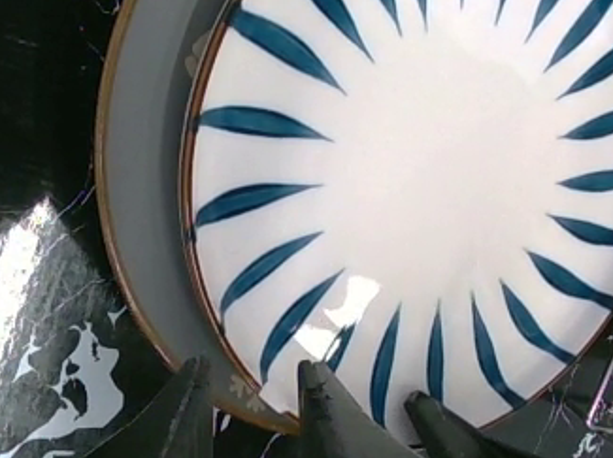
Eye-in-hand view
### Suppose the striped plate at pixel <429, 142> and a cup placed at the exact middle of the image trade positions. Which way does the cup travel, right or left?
right

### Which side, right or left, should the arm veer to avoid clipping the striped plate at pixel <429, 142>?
left

